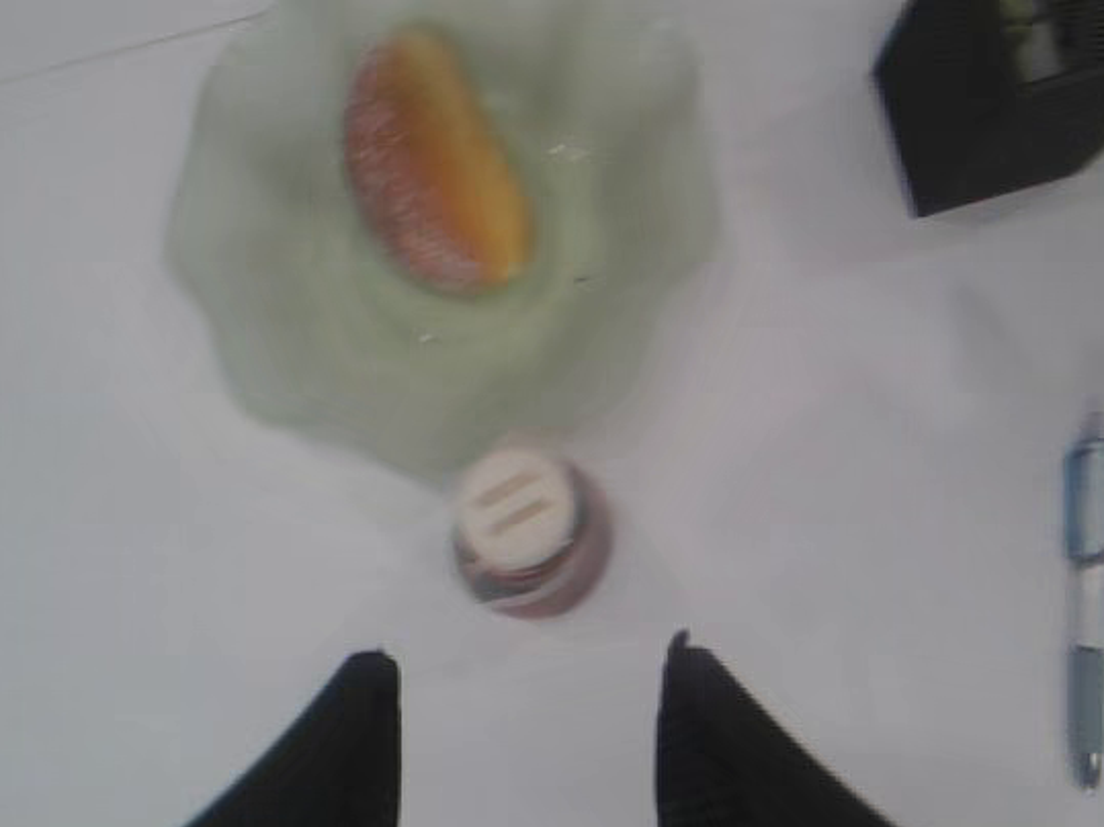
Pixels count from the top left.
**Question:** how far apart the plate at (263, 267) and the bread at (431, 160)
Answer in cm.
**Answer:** Around 8.9 cm

